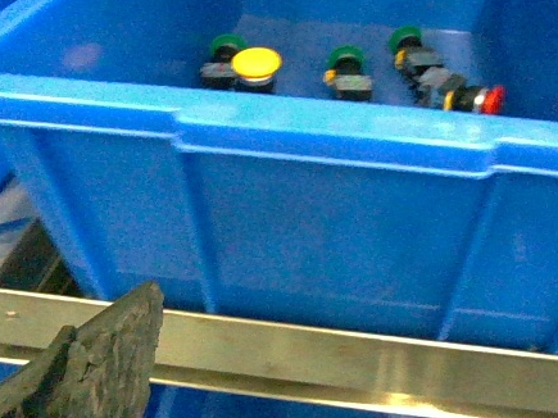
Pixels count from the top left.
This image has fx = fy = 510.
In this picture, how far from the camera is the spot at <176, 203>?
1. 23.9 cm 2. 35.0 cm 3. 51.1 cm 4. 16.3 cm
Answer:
1. 23.9 cm
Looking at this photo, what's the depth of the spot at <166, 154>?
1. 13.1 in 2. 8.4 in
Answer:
2. 8.4 in
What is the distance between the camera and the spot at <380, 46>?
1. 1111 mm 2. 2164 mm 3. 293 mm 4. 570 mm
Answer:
4. 570 mm
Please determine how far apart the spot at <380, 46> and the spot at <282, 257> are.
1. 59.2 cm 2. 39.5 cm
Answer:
2. 39.5 cm
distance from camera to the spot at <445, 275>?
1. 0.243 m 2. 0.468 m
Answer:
1. 0.243 m
